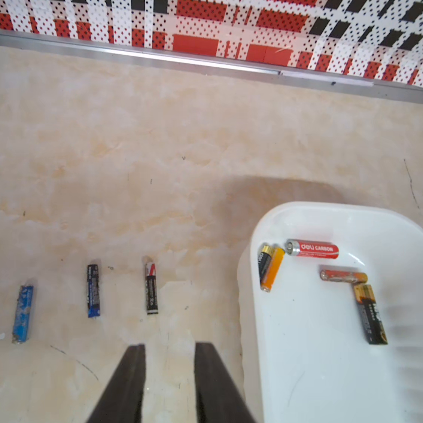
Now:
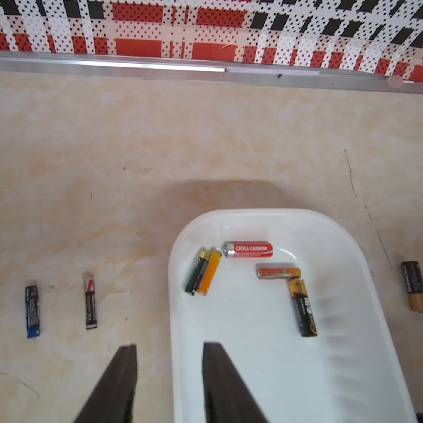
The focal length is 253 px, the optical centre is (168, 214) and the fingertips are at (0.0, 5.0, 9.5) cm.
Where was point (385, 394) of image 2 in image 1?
out of view
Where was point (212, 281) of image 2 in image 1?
[275, 277]
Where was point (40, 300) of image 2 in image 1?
[101, 280]
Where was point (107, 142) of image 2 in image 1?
[166, 131]
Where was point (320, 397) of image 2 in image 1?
[389, 410]
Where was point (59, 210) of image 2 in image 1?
[119, 192]
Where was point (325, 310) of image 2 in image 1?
[395, 319]
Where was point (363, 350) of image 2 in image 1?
out of view
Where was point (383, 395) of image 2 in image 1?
out of view
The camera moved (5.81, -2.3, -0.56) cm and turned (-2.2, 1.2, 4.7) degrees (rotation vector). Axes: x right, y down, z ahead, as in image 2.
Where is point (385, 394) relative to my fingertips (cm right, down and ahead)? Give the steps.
In image 1: out of view, so can't triangulate
Estimated depth ≈ 18.9 cm
Right of the camera ≈ 16.3 cm
Down from the camera ≈ 12.7 cm
Offset = (right, down, depth) - fingertips = (16.3, 12.7, 18.9) - (0.0, 5.0, 9.5) = (16.3, 7.7, 9.4) cm
Between the fingers? no
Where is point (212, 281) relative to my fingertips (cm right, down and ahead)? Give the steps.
In image 1: (275, 277)
Lens distortion: small
Corrected for the turn = (275, 277) rotated by (2.2, -1.2, -4.7) degrees = (272, 258)
Disparity in x = 272 - 212 = 60 px
Pixels from centre = 272 - 168 = 104 px
Depth = (focal length * move right - pixels from centre * move ahead) / disparity = (253 * 5.81 - 104 * (-0.56)) / 60 = (1469.93 - (-58.24)) / 60 = 1528.17 / 60 = 25.5 cm
Right of the camera ≈ 4.5 cm
Down from the camera ≈ 6.3 cm
Offset = (right, down, depth) - fingertips = (4.5, 6.3, 25.5) - (0.0, 5.0, 9.5) = (4.5, 1.3, 16.0) cm
Between the fingers? no
